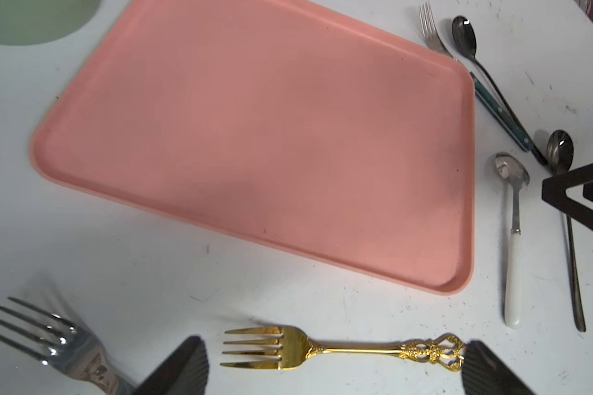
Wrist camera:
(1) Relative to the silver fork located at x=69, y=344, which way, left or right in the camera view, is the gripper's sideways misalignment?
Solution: right
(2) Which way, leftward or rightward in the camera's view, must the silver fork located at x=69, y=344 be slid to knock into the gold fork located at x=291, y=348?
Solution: rightward
